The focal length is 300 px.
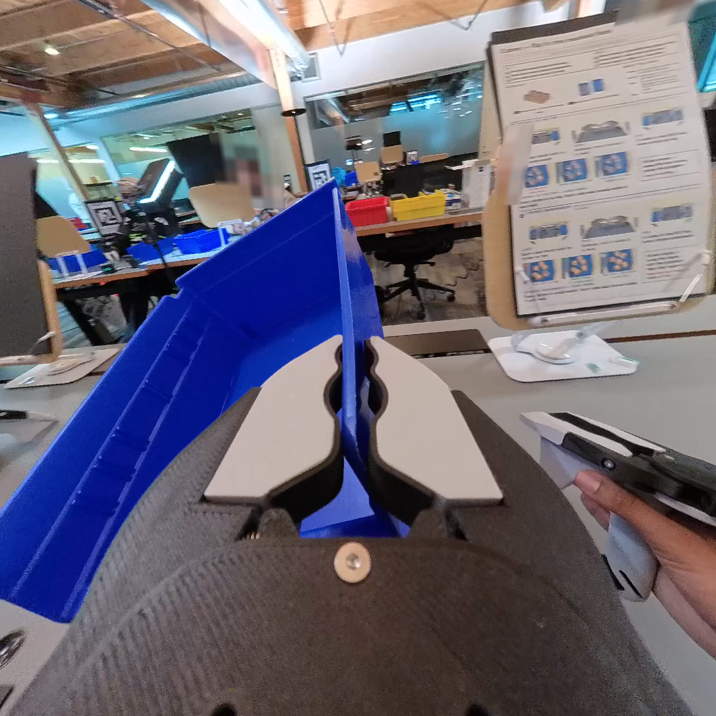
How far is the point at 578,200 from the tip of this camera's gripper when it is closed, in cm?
52.3

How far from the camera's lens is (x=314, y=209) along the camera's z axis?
11.50 inches

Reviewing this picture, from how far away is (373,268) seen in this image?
3674 millimetres

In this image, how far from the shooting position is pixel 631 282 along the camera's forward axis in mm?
470

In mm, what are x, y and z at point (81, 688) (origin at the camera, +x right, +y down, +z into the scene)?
(-35, 42, 38)

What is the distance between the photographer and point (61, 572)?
168 mm

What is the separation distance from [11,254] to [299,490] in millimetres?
994

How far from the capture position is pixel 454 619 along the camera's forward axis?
44 mm

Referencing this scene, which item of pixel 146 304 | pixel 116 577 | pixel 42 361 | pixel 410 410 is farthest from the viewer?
pixel 146 304

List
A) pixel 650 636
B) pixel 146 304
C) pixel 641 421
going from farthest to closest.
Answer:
1. pixel 146 304
2. pixel 641 421
3. pixel 650 636

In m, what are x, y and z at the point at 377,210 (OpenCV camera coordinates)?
(0.117, -0.864, 1.760)

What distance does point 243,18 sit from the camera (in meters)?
3.732

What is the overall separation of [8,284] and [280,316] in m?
0.762

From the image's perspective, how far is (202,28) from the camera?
10.553 feet

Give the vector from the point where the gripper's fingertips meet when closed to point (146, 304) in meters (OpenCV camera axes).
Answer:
(-1.688, -0.416, 2.257)

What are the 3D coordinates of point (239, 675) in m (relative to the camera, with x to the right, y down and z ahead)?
(-0.015, 0.041, 0.039)

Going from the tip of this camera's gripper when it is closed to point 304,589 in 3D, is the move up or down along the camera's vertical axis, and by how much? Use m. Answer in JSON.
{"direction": "down", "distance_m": 0.045}

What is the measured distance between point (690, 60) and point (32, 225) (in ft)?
4.047

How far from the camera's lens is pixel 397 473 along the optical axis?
0.225 ft

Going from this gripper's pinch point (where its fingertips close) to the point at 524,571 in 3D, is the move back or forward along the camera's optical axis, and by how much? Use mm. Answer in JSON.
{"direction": "back", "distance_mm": 95}

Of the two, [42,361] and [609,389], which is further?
[42,361]

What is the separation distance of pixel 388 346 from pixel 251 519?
0.074 meters

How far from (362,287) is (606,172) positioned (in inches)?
20.33

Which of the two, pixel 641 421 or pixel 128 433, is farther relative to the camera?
pixel 641 421

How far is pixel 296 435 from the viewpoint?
0.256ft

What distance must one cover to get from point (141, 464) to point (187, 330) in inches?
5.48

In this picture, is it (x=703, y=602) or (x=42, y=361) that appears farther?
(x=42, y=361)
